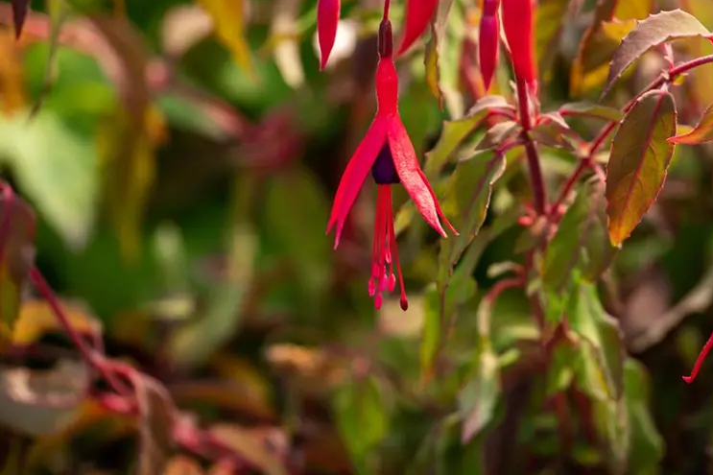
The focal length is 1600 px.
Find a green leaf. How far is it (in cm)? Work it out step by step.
Position in the image: (639, 161)
Edge pixels: (614, 244), (660, 92)
Size in pixels = √((660 - 614)² + (244 - 92)²) = 159 px
True size ≈ 2.9 cm
Distance = focal length · true size / size in pixels = 1600 · 2.9 / 159 = 29.2 cm
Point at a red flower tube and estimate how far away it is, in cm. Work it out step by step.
Position in the image: (385, 172)
Edge pixels: (379, 307), (385, 19)
Size in pixels = √((385 - 379)² + (307 - 19)²) = 288 px
True size ≈ 5.1 cm
Distance = focal length · true size / size in pixels = 1600 · 5.1 / 288 = 28.3 cm
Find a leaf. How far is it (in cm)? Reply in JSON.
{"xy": [54, 12], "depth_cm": 37.0}
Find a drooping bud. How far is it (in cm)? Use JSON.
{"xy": [519, 5], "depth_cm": 26.0}
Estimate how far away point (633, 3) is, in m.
0.356
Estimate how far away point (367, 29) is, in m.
0.411
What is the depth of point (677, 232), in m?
0.463
